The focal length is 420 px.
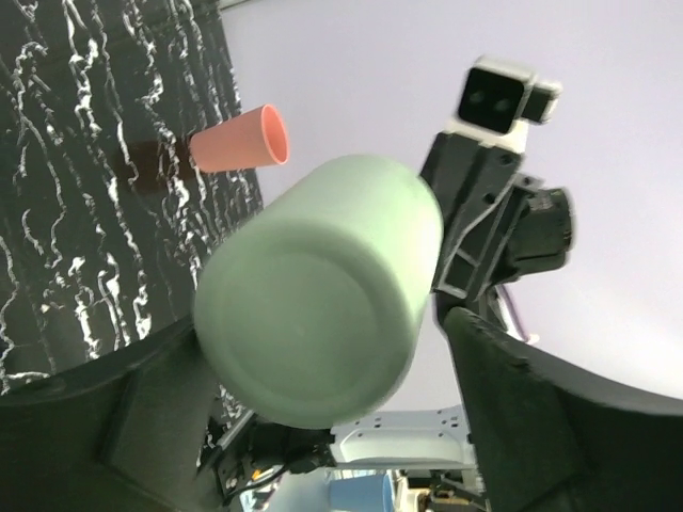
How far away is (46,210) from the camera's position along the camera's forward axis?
1.251ft

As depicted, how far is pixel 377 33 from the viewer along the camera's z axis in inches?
30.59

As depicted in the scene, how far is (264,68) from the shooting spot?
2.747 ft

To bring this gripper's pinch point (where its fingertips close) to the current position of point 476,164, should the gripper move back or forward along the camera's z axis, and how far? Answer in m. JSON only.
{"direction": "forward", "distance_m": 0.118}

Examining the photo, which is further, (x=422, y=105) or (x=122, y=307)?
(x=422, y=105)

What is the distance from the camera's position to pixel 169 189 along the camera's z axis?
557 millimetres

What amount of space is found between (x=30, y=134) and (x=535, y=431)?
46.4 centimetres

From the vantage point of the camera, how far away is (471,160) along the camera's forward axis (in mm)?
267

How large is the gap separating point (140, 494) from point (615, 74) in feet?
2.888

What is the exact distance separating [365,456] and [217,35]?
2.459 ft

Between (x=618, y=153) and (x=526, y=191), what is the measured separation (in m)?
0.585

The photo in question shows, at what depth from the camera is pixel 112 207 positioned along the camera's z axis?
45.8 cm

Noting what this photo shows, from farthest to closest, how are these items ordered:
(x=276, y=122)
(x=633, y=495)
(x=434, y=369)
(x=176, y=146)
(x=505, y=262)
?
(x=434, y=369) → (x=276, y=122) → (x=176, y=146) → (x=505, y=262) → (x=633, y=495)

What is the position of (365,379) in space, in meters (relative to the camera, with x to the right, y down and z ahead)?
(0.006, 0.031, 0.109)

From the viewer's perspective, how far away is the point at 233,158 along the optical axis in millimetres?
616

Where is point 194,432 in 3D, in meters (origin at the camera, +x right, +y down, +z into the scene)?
(-0.042, 0.049, 0.118)

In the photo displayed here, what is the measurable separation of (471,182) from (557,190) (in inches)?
4.94

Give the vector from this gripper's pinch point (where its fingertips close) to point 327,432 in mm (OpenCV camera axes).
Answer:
(-21, 226, 440)

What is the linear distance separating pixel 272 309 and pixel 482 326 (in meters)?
0.060

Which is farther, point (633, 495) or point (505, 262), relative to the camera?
point (505, 262)

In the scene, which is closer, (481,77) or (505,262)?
(481,77)

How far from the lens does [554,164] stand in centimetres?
75.5

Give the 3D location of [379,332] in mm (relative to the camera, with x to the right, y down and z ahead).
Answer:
(9, 18, 105)

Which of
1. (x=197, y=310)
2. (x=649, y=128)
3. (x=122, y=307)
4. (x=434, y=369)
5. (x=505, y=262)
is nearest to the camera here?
(x=197, y=310)

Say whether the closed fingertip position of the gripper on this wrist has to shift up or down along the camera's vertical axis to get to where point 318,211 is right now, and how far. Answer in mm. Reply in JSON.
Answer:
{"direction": "up", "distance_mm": 31}

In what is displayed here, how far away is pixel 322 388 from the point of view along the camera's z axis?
112mm

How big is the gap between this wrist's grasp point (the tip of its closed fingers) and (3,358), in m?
0.328
